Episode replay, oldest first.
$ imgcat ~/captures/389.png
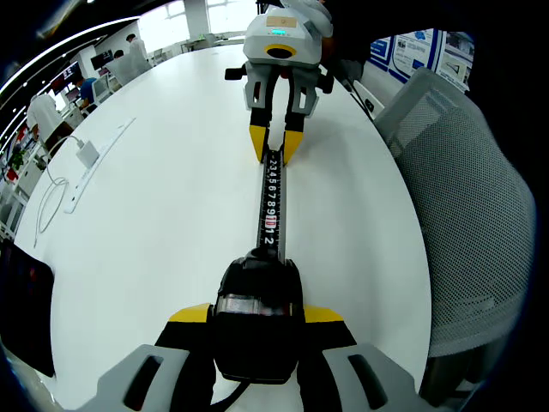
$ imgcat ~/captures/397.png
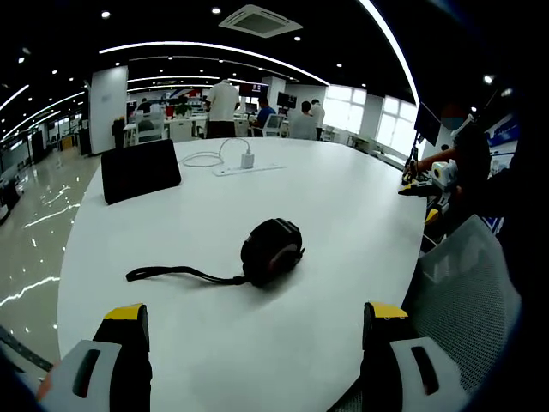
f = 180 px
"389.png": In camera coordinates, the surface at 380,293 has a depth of fifteen centimetres.
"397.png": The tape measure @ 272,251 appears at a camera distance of twenty-one centimetres.
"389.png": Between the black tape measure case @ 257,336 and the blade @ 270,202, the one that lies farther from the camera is the blade.
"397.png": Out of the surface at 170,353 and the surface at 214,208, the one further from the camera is the surface at 214,208.
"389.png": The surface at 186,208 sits twenty centimetres from the camera.
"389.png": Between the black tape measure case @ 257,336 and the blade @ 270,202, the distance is fourteen centimetres.
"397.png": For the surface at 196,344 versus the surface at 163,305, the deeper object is the surface at 163,305.
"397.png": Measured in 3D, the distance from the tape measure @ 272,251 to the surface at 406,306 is twenty-eight centimetres.
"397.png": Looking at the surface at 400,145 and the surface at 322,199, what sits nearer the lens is the surface at 322,199.
